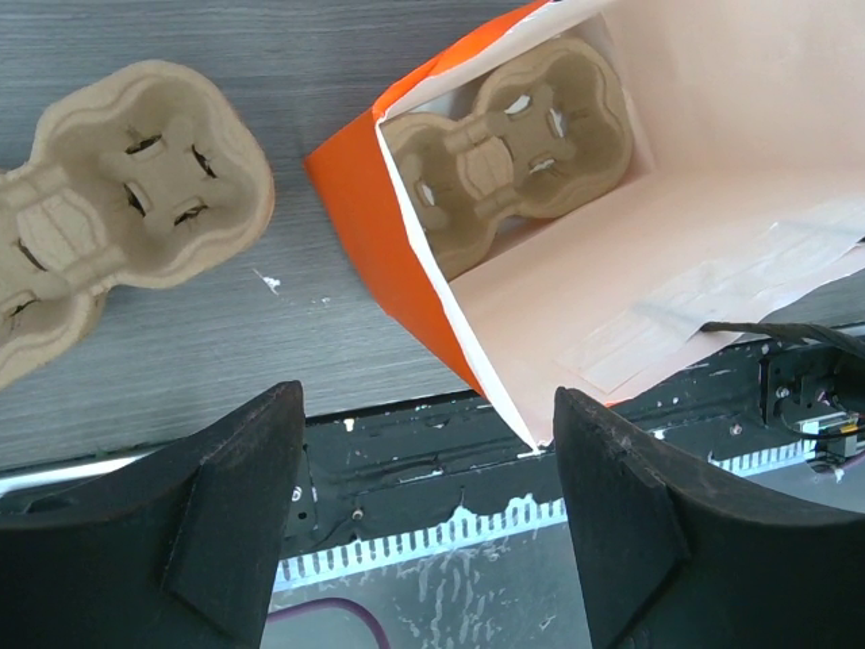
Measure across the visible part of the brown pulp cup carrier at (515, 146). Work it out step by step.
True span ≈ 10.2 cm
Opposite edges: (483, 82), (551, 218)
Span in the image = √((551 − 483)² + (218 − 82)²) = 152 px
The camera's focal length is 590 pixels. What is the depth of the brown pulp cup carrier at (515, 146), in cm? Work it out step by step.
Distance from the camera = focal length × true span ÷ span in the image = 590 × 10.2 ÷ 152 = 39.6 cm
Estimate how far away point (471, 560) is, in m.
0.483
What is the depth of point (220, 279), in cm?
39.1
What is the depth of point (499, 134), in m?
0.418
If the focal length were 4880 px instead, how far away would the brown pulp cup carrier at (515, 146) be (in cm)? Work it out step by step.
Distance from the camera = focal length × true span ÷ span in the image = 4880 × 10.2 ÷ 152 = 327.5 cm
